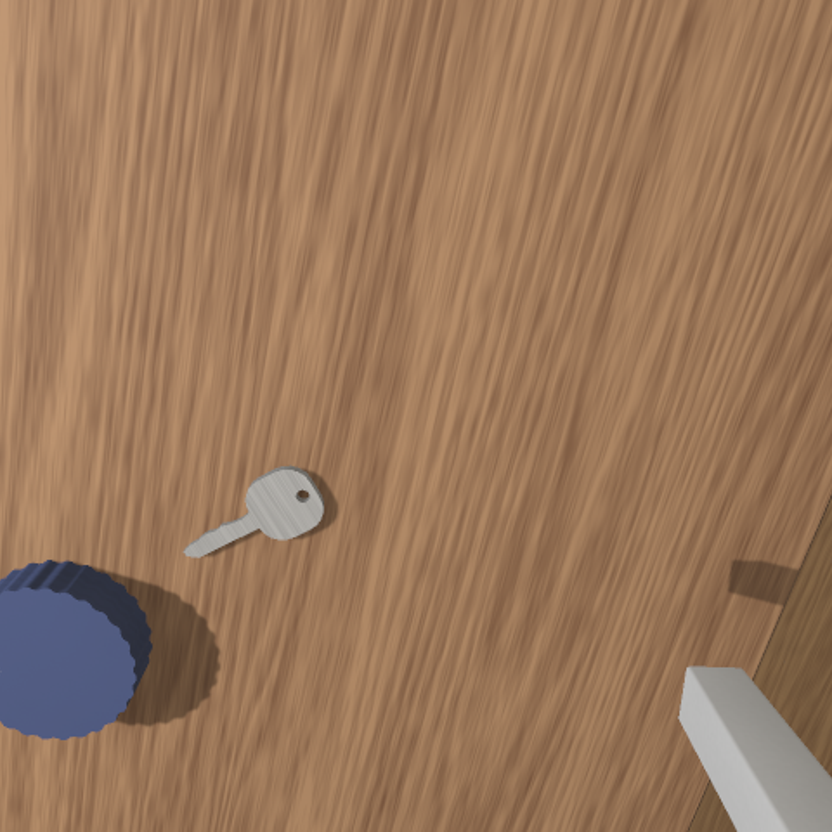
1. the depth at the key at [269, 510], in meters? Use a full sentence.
The key at [269, 510] sits 0.225 metres from the camera.
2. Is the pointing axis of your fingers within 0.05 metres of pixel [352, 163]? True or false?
False
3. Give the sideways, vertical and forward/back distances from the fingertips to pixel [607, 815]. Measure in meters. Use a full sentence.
The end effector reaches pixel [607, 815] with its fingertips after moving 0.082 metres right, 0.136 metres down and 0.119 metres forward.
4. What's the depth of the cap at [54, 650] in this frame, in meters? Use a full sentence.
From the look of it, the cap at [54, 650] is 0.226 metres from the camera.
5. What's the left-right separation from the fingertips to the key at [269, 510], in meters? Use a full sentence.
Taken left-right from the claw, the key at [269, 510] is located 0.026 metres left.
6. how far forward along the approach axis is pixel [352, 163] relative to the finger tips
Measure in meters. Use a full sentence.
To be level with pixel [352, 163], the gripper must still advance 0.110 metres.
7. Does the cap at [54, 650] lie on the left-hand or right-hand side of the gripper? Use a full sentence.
Measured against the claw, the cap at [54, 650] lies left.
